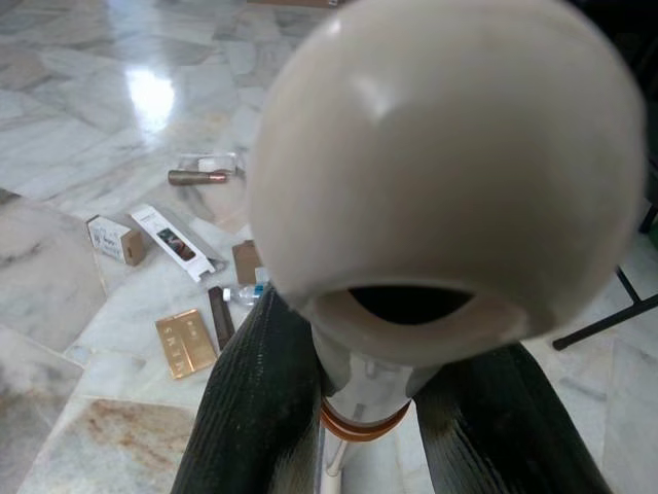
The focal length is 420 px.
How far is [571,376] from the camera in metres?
0.849

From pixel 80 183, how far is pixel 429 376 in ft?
4.150

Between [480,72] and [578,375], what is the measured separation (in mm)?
980

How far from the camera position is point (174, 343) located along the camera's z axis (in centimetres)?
81.2

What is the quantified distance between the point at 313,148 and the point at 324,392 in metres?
0.045

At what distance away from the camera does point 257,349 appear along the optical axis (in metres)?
0.061

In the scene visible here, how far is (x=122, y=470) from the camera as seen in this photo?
0.673m

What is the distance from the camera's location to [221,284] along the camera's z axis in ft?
3.016

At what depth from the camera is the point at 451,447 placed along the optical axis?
0.063m

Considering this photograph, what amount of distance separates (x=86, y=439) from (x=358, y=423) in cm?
80.0

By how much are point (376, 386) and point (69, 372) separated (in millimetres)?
892

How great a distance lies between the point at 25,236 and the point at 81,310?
0.281 meters

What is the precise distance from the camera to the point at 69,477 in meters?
0.662

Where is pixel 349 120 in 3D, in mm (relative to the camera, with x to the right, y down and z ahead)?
(2, -14, 49)

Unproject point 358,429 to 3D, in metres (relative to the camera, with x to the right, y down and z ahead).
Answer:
(0.005, 0.042, 0.093)

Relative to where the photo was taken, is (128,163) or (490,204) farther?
(128,163)

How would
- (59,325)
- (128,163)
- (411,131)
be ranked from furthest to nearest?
(128,163), (59,325), (411,131)

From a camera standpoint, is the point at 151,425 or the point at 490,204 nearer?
the point at 490,204

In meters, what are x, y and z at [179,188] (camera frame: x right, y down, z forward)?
(-0.427, -0.152, 1.131)

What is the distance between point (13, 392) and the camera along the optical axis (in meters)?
0.739

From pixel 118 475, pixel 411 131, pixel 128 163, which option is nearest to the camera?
pixel 411 131

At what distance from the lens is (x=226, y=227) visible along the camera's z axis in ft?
3.440

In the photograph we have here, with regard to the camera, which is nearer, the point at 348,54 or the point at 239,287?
the point at 348,54
